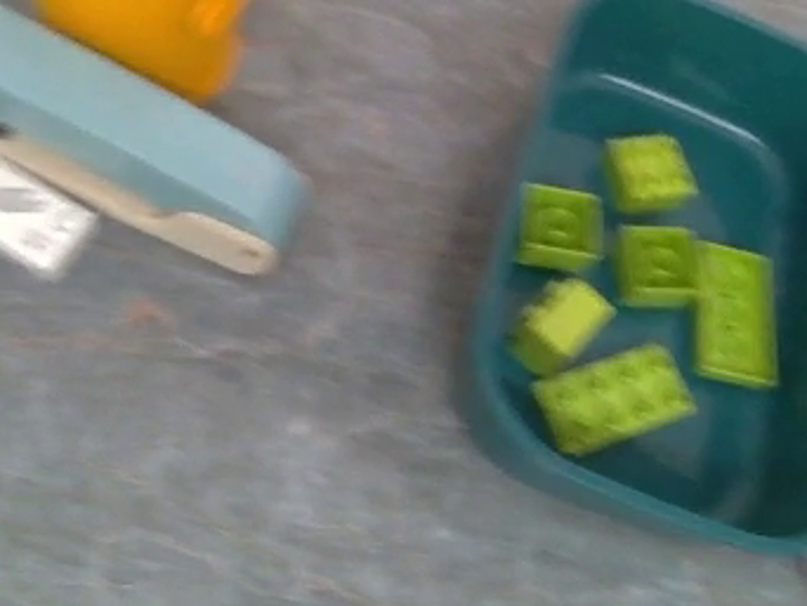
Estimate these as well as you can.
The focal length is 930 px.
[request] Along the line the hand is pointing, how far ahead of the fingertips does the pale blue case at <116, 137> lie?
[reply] 10.1 in
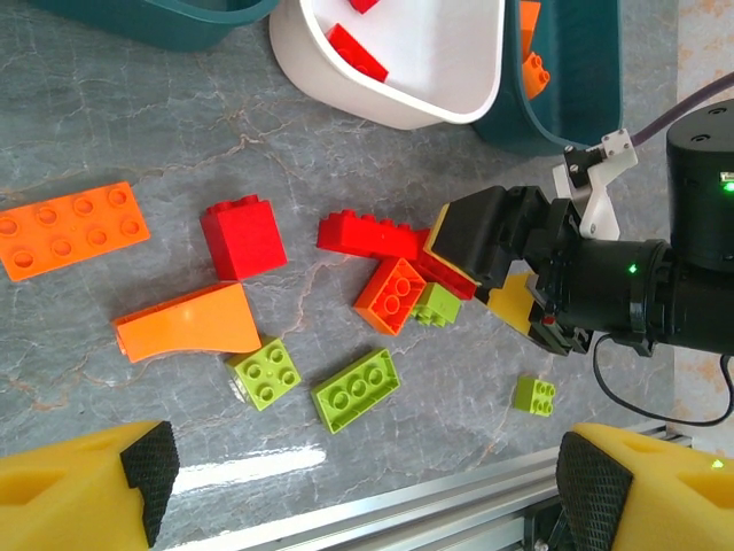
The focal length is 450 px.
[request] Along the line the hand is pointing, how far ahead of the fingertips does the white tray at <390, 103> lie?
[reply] 9.0 in
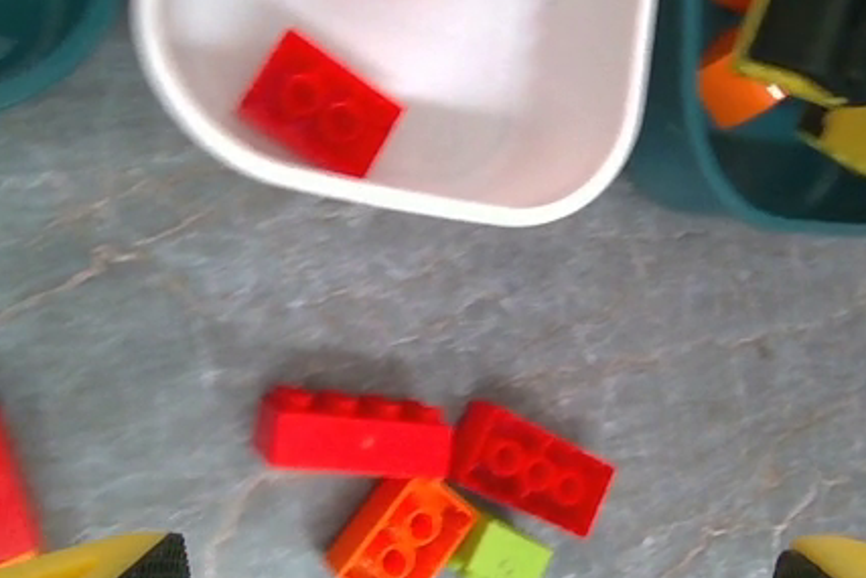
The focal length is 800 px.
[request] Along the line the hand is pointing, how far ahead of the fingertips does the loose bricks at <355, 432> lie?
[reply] 5.8 in
